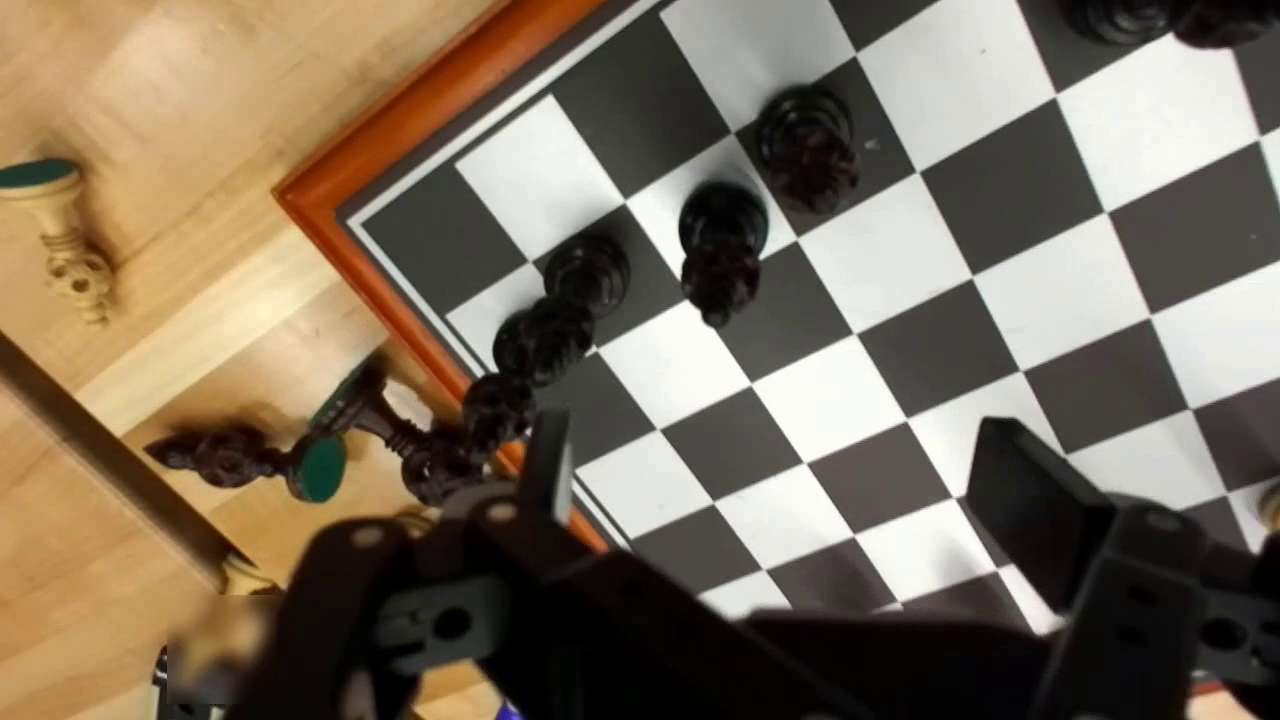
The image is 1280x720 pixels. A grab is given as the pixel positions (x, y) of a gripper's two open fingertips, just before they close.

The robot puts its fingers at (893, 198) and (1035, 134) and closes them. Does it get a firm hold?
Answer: No

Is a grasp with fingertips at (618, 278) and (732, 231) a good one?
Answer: No

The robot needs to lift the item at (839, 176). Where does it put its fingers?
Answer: [[778, 81], [833, 218]]

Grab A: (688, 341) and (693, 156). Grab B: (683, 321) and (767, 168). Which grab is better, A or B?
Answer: A

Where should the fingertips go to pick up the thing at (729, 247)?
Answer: [[642, 233], [799, 277]]

